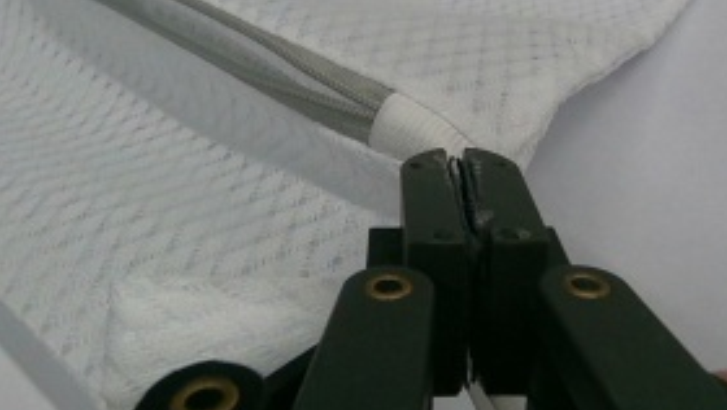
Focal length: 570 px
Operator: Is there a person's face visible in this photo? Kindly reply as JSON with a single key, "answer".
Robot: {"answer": "no"}
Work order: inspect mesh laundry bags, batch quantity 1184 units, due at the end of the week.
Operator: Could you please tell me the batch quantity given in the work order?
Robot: The batch quantity is 1184 units.
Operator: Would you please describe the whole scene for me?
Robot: A black gripper with brass-coloured rings at its joints reaches in from the bottom of the view, its jaws close together at the end of a grey zipper. The zipper runs along a white mesh fabric item, which lies on a plain, pale surface.
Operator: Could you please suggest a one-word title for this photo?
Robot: Gripping
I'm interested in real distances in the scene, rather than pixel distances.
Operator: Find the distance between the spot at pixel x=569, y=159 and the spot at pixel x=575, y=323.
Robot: About 110 mm
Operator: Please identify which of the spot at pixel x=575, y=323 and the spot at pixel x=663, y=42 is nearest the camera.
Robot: The spot at pixel x=575, y=323
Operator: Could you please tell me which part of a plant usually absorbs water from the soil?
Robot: The roots
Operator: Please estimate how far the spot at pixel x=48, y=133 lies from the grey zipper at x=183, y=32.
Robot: About 54 mm
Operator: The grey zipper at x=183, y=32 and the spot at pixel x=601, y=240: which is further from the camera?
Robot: The grey zipper at x=183, y=32
